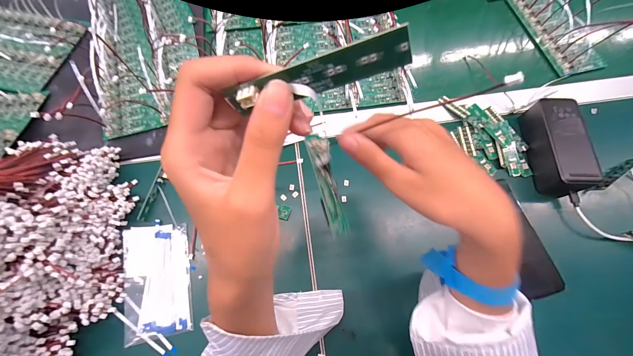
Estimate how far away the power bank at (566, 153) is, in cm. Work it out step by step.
Edges: (542, 98), (572, 192)
True size ≈ 13.7 cm
Apparent size = sqrt((572 - 542)^2 + (192 - 98)^2) = 99 px
Focal length ≈ 280 px
Distance from the camera = focal length * true size / apparent size = 280 * 13.7 / 99 = 38.7 cm
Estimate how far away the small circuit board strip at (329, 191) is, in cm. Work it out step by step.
Edges: (314, 134), (343, 234)
True size ≈ 8.3 cm
Apparent size = sqrt((343 - 314)^2 + (234 - 134)^2) = 104 px
Distance from the camera = focal length * true size / apparent size = 280 * 8.3 / 104 = 22.3 cm
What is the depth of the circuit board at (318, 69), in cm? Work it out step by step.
Edges: (233, 107), (410, 42)
True size ≈ 8.1 cm
Apparent size = sqrt((410 - 233)^2 + (107 - 42)^2) = 189 px
Distance from the camera = focal length * true size / apparent size = 280 * 8.1 / 189 = 12.0 cm
